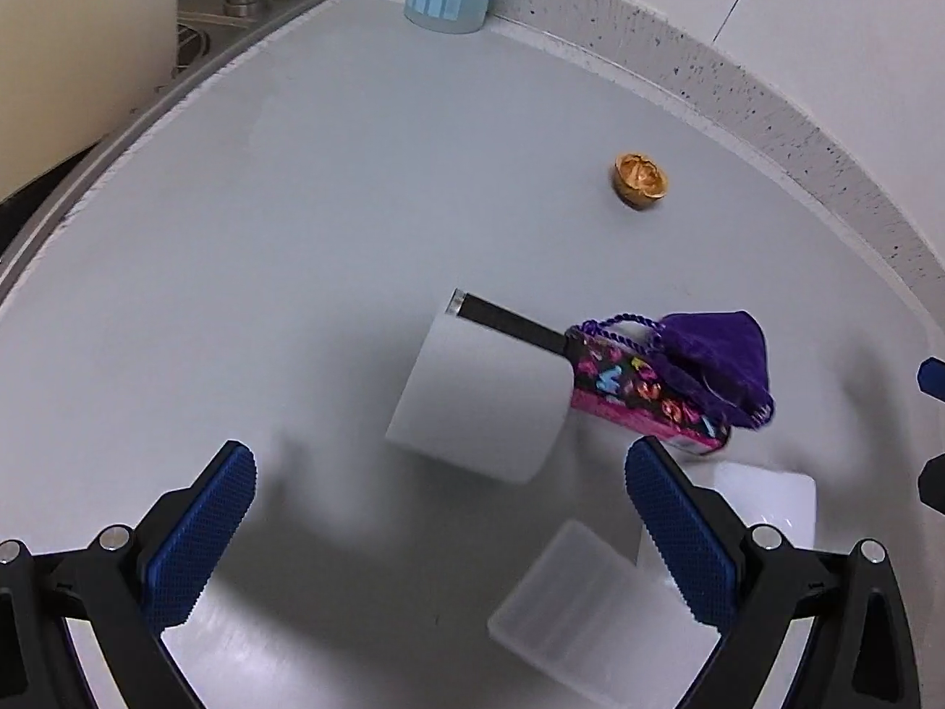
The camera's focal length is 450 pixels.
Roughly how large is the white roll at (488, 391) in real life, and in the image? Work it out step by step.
Real size ~ 4.2 cm
Edge pixels: (460, 466), (510, 336)
Size in pixels = sqrt((510 - 460)**2 + (466 - 336)**2) = 139 px
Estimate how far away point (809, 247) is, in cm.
25.9
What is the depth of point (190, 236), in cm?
17.2
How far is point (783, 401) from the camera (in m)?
0.19
